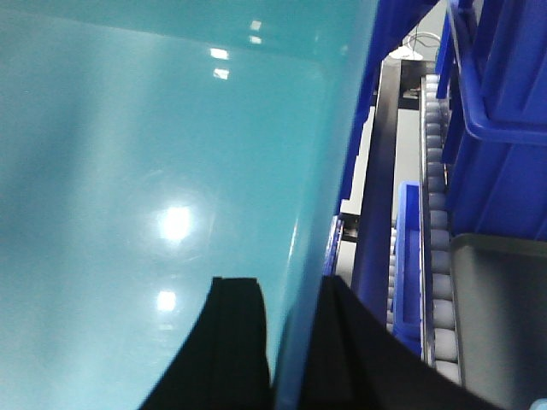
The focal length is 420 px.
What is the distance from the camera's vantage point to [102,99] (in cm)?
22.5

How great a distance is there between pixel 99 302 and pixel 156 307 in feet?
0.09

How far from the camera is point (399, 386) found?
69 millimetres

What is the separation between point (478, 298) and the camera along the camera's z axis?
1.521 feet

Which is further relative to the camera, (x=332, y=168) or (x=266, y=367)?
(x=332, y=168)

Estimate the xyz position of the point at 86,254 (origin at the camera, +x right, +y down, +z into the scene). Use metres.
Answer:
(-0.090, 0.031, 0.206)

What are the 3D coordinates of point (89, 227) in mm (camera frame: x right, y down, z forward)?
(-90, 18, 209)

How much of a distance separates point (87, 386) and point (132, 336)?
0.03 meters

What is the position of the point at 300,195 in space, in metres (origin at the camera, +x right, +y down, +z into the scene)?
(0.014, 0.002, 0.212)

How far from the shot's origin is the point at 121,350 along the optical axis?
0.19 m

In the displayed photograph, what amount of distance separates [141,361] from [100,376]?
2.0 centimetres

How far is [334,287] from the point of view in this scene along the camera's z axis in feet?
0.34

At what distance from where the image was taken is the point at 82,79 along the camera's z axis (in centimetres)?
22.7

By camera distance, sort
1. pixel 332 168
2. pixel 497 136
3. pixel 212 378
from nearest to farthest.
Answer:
pixel 212 378
pixel 332 168
pixel 497 136

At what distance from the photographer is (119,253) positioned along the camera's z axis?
0.670ft

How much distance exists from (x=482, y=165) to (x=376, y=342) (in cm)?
47.3

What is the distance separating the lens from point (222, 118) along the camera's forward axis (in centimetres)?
22.3

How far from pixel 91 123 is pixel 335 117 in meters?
0.13

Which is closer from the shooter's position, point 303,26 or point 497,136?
point 303,26

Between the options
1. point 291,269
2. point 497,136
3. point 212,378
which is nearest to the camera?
point 212,378

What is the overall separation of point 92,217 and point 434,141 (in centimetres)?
61.1

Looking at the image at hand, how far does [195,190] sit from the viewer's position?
21.2 cm

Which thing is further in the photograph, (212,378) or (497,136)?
(497,136)
